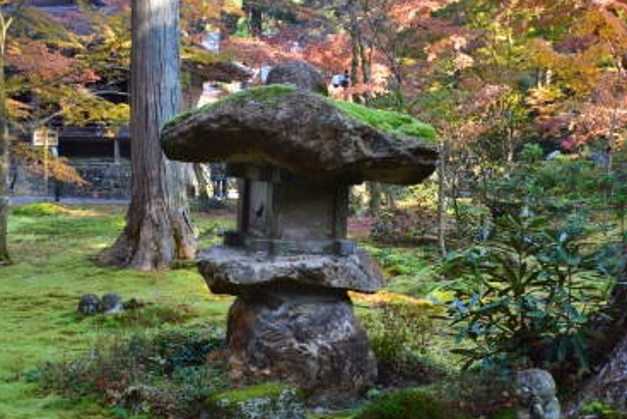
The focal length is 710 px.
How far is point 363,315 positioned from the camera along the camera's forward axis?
260 inches

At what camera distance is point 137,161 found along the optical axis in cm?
889

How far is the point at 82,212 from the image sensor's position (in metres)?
17.3

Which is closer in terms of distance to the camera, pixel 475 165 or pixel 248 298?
pixel 248 298

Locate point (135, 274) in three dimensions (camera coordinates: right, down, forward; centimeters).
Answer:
(-213, 78, 842)

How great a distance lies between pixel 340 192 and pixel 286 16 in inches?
845

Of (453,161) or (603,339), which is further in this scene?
(453,161)

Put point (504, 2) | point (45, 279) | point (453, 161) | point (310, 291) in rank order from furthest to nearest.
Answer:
point (504, 2), point (453, 161), point (45, 279), point (310, 291)

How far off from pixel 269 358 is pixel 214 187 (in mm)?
17085

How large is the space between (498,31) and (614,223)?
25.2 ft

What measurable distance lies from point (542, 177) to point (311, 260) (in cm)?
1159

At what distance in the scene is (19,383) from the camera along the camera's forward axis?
15.4 feet

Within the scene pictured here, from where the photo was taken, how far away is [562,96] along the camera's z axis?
15.6 metres

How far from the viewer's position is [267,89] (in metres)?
4.29

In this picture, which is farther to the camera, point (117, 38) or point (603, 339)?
point (117, 38)

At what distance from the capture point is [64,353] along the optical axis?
17.1 ft

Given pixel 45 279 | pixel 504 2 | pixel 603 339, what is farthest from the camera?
pixel 504 2

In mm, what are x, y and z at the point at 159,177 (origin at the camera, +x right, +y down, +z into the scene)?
(-1927, -407, 8805)

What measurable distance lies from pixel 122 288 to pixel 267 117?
169 inches

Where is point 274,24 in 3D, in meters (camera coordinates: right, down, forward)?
(-1.48, -6.88, 26.46)

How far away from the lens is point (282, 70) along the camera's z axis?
4.71 meters

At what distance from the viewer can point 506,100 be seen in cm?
1349

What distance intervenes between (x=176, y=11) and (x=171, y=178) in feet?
7.12
